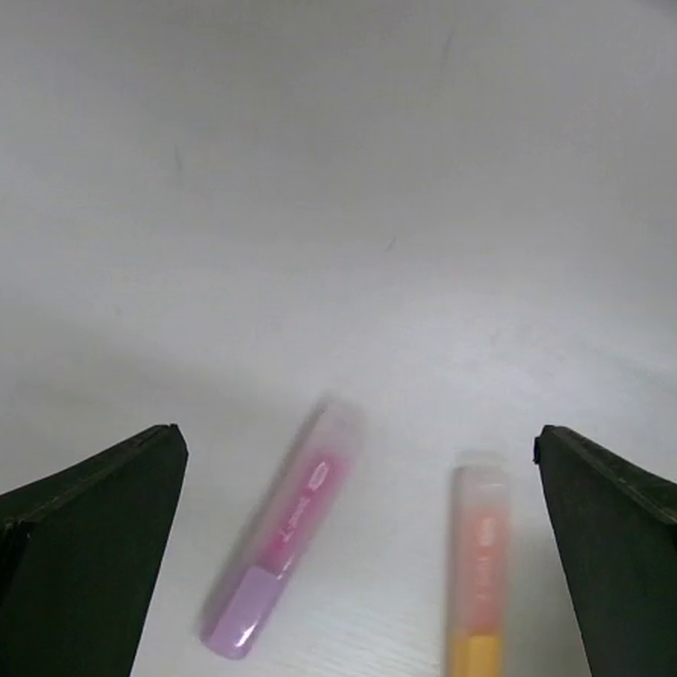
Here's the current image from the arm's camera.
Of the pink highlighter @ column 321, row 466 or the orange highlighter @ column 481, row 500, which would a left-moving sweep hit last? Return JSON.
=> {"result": "the pink highlighter"}
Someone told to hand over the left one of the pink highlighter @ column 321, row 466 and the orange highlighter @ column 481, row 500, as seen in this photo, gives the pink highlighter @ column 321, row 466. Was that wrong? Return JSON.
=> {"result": "no"}
